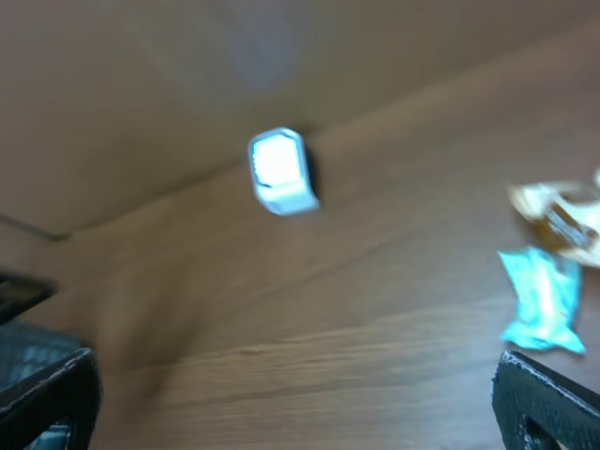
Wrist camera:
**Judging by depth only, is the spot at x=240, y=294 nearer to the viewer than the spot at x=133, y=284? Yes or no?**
yes

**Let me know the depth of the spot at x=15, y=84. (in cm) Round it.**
64

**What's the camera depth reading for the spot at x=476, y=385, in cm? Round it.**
49

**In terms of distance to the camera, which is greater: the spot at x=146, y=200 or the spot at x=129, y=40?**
spot at x=146, y=200

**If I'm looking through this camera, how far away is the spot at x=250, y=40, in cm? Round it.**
60

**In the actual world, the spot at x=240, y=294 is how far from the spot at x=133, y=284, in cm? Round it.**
30

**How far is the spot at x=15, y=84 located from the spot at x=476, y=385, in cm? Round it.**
81

